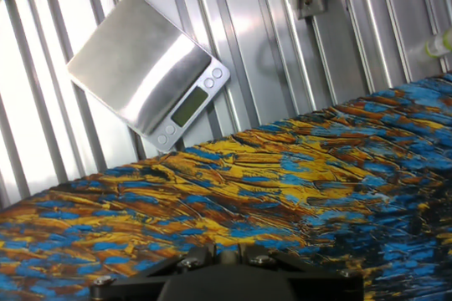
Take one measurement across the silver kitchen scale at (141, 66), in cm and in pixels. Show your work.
Actual size ≈ 12.2 cm
Edges: (96, 30), (199, 113)
Size in the image = √((199 - 96)² + (113 - 30)²) = 132 px
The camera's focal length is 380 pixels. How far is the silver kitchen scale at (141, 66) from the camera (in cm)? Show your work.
Depth = focal length · actual size / size in the image = 380 · 12.2 / 132 = 35.1 cm
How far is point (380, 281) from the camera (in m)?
0.387
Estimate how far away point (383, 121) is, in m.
0.382
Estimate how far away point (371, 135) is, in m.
0.382
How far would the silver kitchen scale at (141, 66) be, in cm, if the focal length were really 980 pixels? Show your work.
Depth = focal length · actual size / size in the image = 980 · 12.2 / 132 = 90.6 cm
